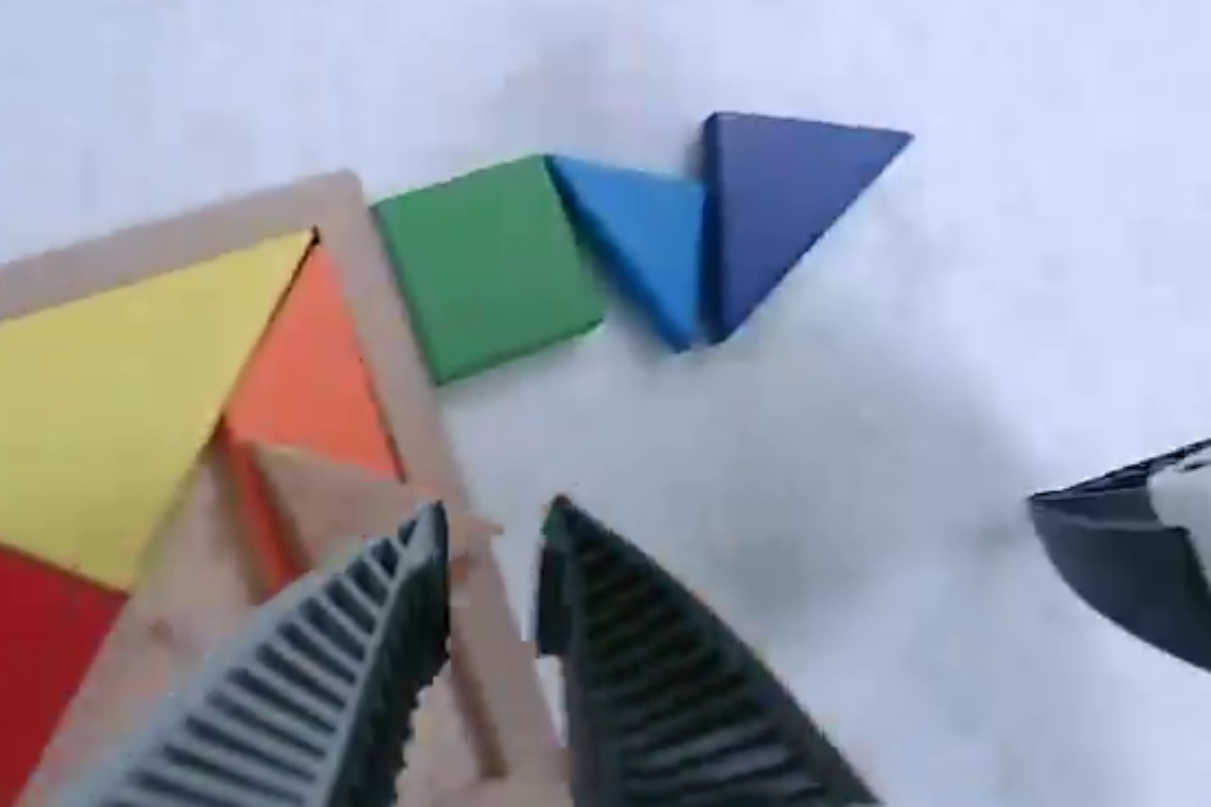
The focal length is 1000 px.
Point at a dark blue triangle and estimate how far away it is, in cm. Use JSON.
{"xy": [781, 193], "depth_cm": 19.4}
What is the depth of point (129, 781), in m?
0.085
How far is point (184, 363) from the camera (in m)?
0.167
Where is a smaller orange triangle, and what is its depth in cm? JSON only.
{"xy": [321, 383], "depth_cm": 17.3}
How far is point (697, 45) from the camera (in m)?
0.204
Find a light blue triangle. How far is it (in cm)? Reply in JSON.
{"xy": [648, 235], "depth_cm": 18.9}
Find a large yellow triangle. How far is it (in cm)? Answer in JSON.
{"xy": [65, 412], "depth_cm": 16.1}
